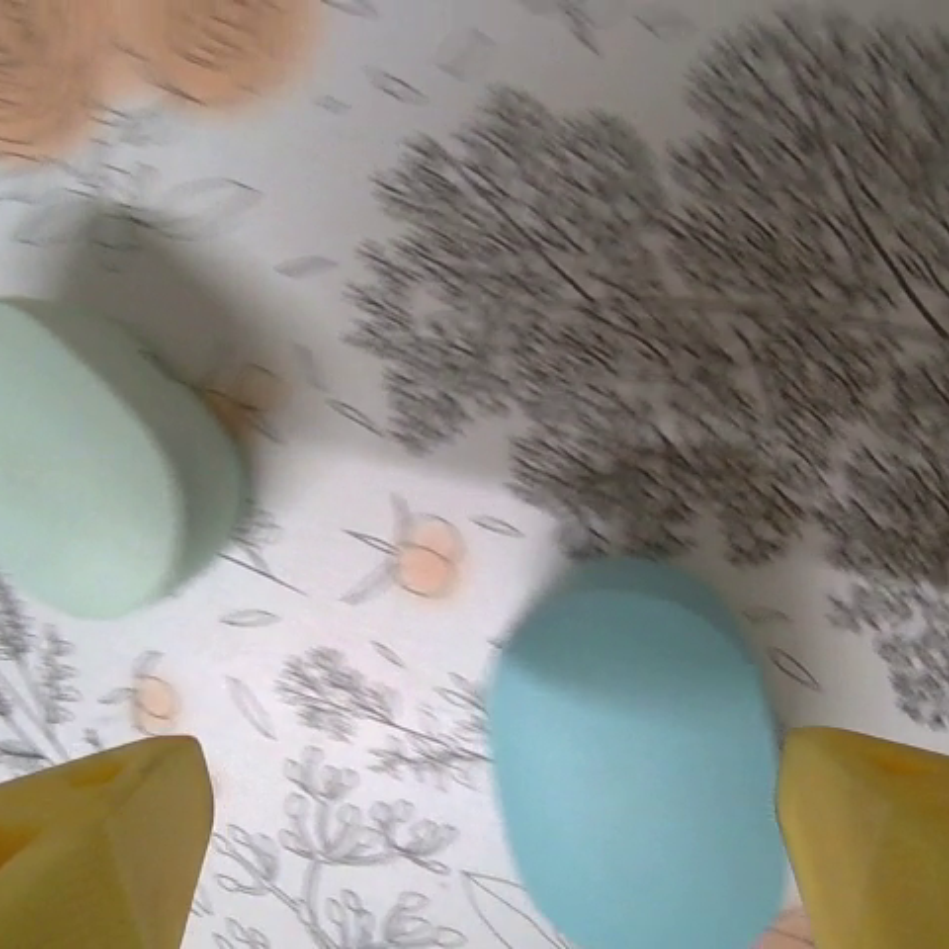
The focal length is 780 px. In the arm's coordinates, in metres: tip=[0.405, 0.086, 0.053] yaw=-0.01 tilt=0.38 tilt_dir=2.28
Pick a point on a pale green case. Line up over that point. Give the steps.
Pale green case: at (44, 457)
Going straight down, the gripper lands at: (523, 703)
Error right in the picture ≈ -0.076 m
Error up in the picture ≈ 0.034 m
Picture right, in the arm's axes = (cos(yaw), sin(yaw)) = (cos(-0.01), sin(-0.01)) = (1.000, -0.010)
Picture up, in the arm's axes = (-sin(yaw), cos(yaw)) = (0.010, 1.000)
Move = error right * picture right + error up * picture up = -0.076 * (1.000, -0.010) + 0.034 * (0.010, 1.000) = (-0.076, 0.035) m
Target = tip + move = (0.405, 0.086) + (-0.076, 0.035) = (0.329, 0.121) m
Length of the move = sqrt((-0.076)^2 + 0.035^2) = 0.084 m
Lined up before the move (within 0.02 m)? 0.084 >= 0.02, so no
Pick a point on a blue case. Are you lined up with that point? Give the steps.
Blue case: at (639, 762)
Going straight down, the gripper lands at: (523, 703)
Error right in the picture ≈ 0.016 m
Error up in the picture ≈ -0.007 m
Picture right, in the arm's axes = (cos(yaw), sin(yaw)) = (cos(-0.01), sin(-0.01)) = (1.000, -0.010)
Picture up, in the arm's axes = (-sin(yaw), cos(yaw)) = (0.010, 1.000)
Move = error right * picture right + error up * picture up = 0.016 * (1.000, -0.010) + (-0.007) * (0.010, 1.000) = (0.016, -0.007) m
Target = tip + move = (0.405, 0.086) + (0.016, -0.007) = (0.421, 0.079) m
Length of the move = sqrt(0.016^2 + (-0.007)^2) = 0.017 m
Lined up (within 0.02 m)? 0.017 < 0.02, so yes
